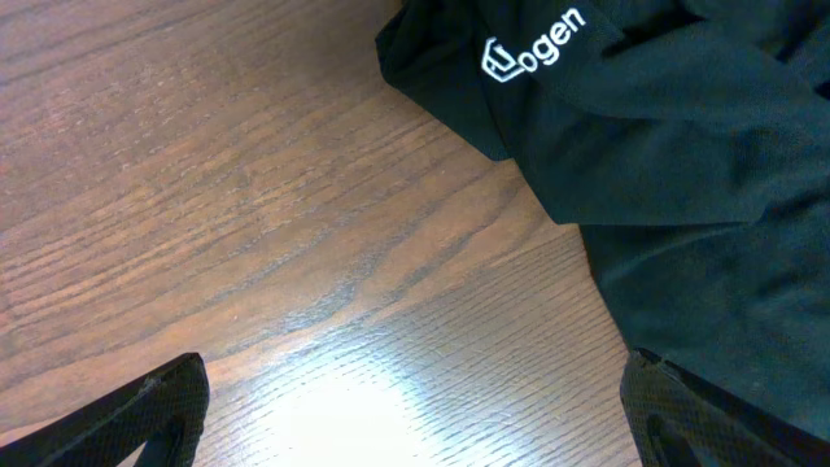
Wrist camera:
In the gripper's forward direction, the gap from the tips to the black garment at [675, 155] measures 13.4 cm.
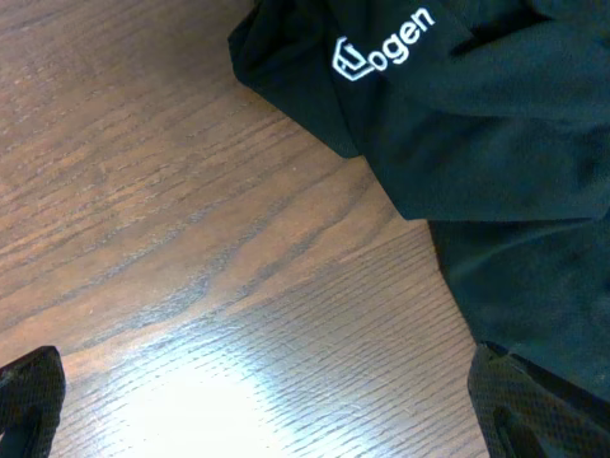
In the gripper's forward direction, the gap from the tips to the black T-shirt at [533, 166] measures 13.2 cm.
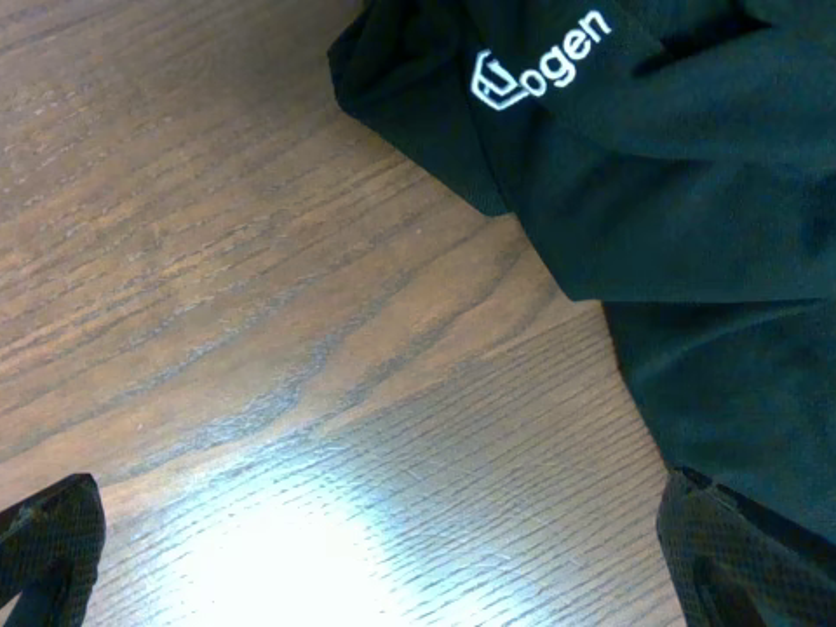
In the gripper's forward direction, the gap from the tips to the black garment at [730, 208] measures 13.4 cm.
